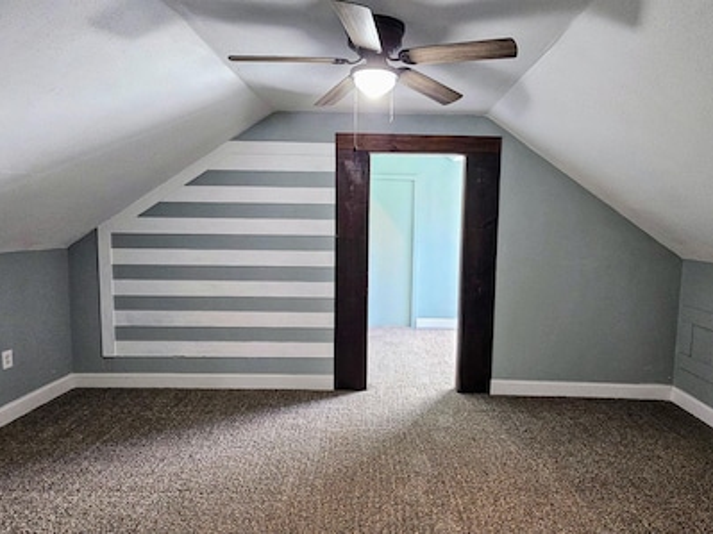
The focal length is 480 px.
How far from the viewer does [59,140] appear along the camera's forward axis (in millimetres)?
2090

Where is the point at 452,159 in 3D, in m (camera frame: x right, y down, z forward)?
(1.17, -1.28, 5.59)

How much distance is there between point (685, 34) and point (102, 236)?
3.55 meters

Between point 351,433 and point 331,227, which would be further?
point 331,227

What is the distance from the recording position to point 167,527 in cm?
204

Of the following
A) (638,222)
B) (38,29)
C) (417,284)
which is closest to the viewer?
(38,29)

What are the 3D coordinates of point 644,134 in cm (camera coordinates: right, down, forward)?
(129, -59, 203)

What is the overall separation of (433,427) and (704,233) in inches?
75.8

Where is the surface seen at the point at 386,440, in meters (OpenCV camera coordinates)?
(0.19, 1.00, 2.75)

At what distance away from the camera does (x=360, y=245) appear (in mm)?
3422

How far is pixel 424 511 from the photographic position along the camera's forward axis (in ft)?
6.81

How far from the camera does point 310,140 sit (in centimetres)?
338

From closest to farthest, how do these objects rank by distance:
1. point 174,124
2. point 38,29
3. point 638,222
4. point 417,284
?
1. point 38,29
2. point 174,124
3. point 638,222
4. point 417,284

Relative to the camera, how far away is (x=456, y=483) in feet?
7.50

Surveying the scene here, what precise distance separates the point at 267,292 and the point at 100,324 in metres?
1.22

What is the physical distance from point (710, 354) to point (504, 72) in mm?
2276

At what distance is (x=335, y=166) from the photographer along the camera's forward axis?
3.38 metres

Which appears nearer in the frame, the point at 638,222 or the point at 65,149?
the point at 65,149

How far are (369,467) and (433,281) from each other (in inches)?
140

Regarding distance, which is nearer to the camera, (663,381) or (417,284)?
(663,381)

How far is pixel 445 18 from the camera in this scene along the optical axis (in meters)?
1.74

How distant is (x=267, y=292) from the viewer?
3.54 m

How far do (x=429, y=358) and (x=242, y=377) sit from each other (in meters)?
1.75
